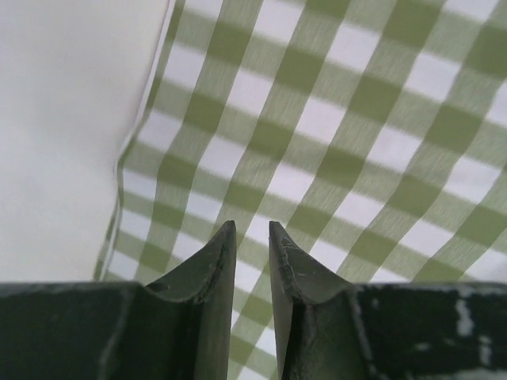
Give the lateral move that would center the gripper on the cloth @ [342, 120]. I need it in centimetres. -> right by 6.0
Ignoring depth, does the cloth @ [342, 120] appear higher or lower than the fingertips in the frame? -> higher
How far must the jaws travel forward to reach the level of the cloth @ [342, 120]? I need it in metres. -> 0.084
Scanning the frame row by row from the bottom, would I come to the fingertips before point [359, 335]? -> no
